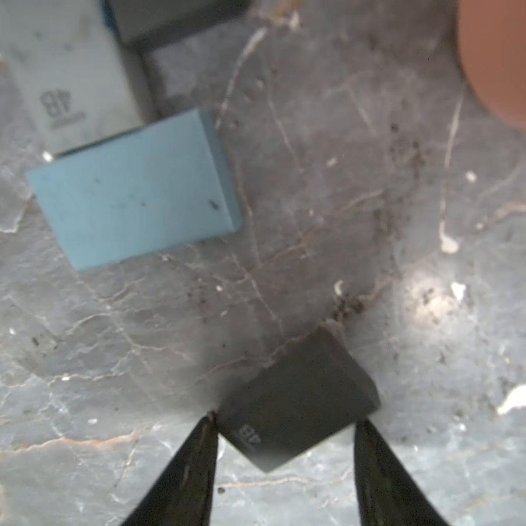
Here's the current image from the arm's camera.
**Which is horizontally closer to the left edge of the image, the dark grey eraser seen at (314, 393) or the blue eraser seen at (139, 194)?**
The blue eraser

**Would choosing the blue eraser seen at (139, 194) be an error if the request was for whichever of the blue eraser seen at (139, 194) and the dark grey eraser seen at (314, 393) is further right in the image?**
Yes

